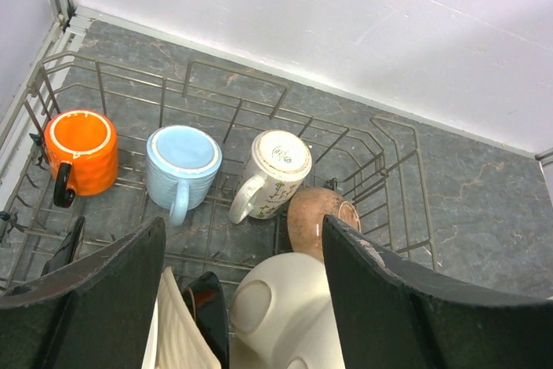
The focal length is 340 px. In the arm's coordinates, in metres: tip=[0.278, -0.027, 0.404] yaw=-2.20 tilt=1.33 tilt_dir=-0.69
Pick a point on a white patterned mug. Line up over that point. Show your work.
White patterned mug: pixel (277, 166)
Spot straight below the gripper: (172, 305)
Offset right in the image ≈ 0.108 m
Offset up in the image ≈ 0.160 m
Image right, in the arm's axes = (cos(yaw), sin(yaw)) = (cos(-2.20), sin(-2.20)) = (-0.589, -0.808)
Image up, in the arm's axes = (-sin(yaw), cos(yaw)) = (0.808, -0.589)
Move = offset right × image right + offset up × image up = 0.108 × (-0.589, -0.808) + 0.160 × (0.808, -0.589) = (0.066, -0.182) m
New position = tip + move = (0.278, -0.027) + (0.066, -0.182) = (0.344, -0.209) m
Length of the move = √(0.066² + (-0.182)²) = 0.194 m
Lined up already (within 0.02 m)? 0.194 ≥ 0.02, so no
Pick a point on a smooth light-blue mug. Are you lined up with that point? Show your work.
Smooth light-blue mug: pixel (184, 156)
Spot straight below the gripper: (172, 305)
Offset right in the image ≈ -0.009 m, after correcting for the viewing angle (in raw pixels, the point is right of the landing spot)
Offset up in the image ≈ 0.178 m
Image right, in the arm's axes = (cos(yaw), sin(yaw)) = (cos(-2.20), sin(-2.20)) = (-0.589, -0.808)
Image up, in the arm's axes = (-sin(yaw), cos(yaw)) = (0.808, -0.589)
Move = offset right × image right + offset up × image up = -0.009 × (-0.589, -0.808) + 0.178 × (0.808, -0.589) = (0.149, -0.098) m
New position = tip + move = (0.278, -0.027) + (0.149, -0.098) = (0.427, -0.125) m
Length of the move = √(0.149² + (-0.098)²) = 0.178 m
Lined up (within 0.02 m)? 0.178 ≥ 0.02, so no
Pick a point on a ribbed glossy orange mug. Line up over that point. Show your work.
Ribbed glossy orange mug: pixel (81, 133)
Spot straight below the gripper: (172, 305)
Offset right in the image ≈ -0.141 m
Offset up in the image ≈ 0.190 m
Image right, in the arm's axes = (cos(yaw), sin(yaw)) = (cos(-2.20), sin(-2.20)) = (-0.589, -0.808)
Image up, in the arm's axes = (-sin(yaw), cos(yaw)) = (0.808, -0.589)
Move = offset right × image right + offset up × image up = -0.141 × (-0.589, -0.808) + 0.190 × (0.808, -0.589) = (0.237, 0.002) m
New position = tip + move = (0.278, -0.027) + (0.237, 0.002) = (0.515, -0.025) m
Length of the move = √(0.237² + 0.002²) = 0.237 m
Lined up already (within 0.02 m)? 0.237 ≥ 0.02, so no
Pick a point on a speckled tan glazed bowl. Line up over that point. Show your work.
Speckled tan glazed bowl: pixel (316, 202)
Spot straight below the gripper: (172, 305)
Offset right in the image ≈ 0.175 m
Offset up in the image ≈ 0.129 m
Image right, in the arm's axes = (cos(yaw), sin(yaw)) = (cos(-2.20), sin(-2.20)) = (-0.589, -0.808)
Image up, in the arm's axes = (-sin(yaw), cos(yaw)) = (0.808, -0.589)
Move = offset right × image right + offset up × image up = 0.175 × (-0.589, -0.808) + 0.129 × (0.808, -0.589) = (0.001, -0.217) m
New position = tip + move = (0.278, -0.027) + (0.001, -0.217) = (0.279, -0.244) m
Length of the move = √(0.001² + (-0.217)²) = 0.217 m
Lined up already (within 0.02 m)? 0.217 ≥ 0.02, so no
